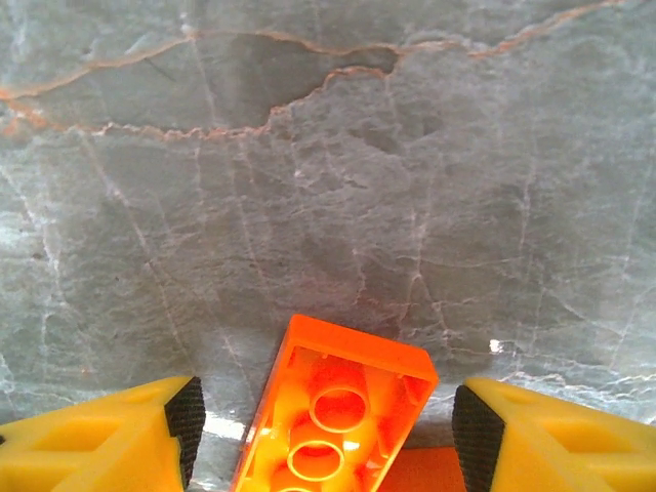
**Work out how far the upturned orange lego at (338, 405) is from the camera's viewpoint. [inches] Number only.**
3.4

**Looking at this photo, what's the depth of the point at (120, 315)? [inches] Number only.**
3.6

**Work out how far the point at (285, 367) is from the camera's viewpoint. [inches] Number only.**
3.3

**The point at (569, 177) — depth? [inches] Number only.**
3.2

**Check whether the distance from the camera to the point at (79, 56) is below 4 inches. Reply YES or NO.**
YES.

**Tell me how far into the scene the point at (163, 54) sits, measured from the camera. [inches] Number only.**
2.8

